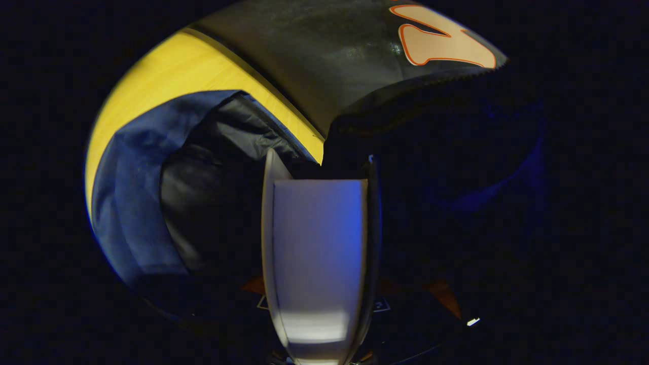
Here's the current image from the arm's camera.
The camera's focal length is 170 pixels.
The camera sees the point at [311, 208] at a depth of 7.0 centimeters.
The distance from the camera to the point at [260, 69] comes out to 26.3 centimeters.
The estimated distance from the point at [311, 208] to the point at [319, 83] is 35.6 centimeters.
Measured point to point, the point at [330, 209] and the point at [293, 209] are 1.6 centimeters apart.
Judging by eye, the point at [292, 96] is 35.7 centimeters from the camera.
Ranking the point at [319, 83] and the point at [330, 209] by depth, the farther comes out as the point at [319, 83].
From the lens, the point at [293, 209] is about 7.0 centimeters away.
